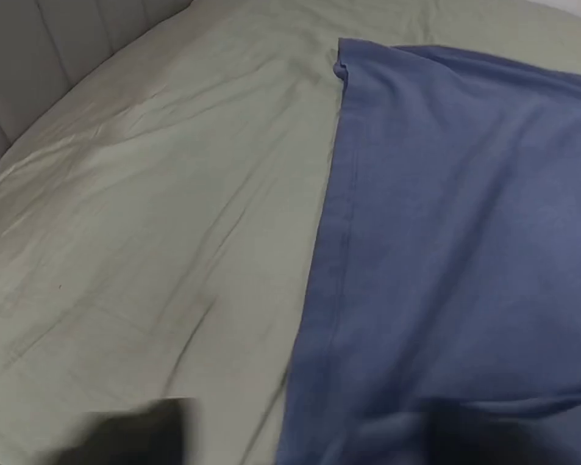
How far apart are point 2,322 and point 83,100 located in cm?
36.6

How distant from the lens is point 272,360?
16.1 centimetres

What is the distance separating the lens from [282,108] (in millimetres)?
320

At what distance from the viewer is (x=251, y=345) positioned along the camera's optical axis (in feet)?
0.55

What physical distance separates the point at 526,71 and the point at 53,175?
0.54m

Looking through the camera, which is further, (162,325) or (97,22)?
(97,22)

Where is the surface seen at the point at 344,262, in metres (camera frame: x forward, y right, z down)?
(0.195, 0.030, 0.017)

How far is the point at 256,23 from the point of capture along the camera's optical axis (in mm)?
542

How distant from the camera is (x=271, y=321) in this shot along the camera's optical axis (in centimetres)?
17.6

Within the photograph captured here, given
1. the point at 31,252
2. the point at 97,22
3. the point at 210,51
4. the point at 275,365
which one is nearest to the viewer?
the point at 275,365

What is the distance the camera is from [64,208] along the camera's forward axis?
0.27 meters

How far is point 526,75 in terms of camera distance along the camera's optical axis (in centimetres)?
31.8

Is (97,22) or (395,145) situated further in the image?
(97,22)

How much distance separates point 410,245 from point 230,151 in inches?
6.47

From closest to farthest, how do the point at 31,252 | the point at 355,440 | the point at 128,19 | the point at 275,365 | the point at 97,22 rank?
the point at 355,440
the point at 275,365
the point at 31,252
the point at 97,22
the point at 128,19

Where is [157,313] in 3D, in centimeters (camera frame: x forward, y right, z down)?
(18.6, -7.6, 4.6)

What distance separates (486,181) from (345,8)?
0.51 meters

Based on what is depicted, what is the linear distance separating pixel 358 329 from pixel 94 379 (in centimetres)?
14.6

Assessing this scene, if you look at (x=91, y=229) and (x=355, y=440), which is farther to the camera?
(x=91, y=229)

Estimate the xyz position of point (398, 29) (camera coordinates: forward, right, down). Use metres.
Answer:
(0.461, 0.161, -0.314)

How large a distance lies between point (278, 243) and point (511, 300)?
142 millimetres

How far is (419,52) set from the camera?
362mm

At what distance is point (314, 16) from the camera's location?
53.5 cm
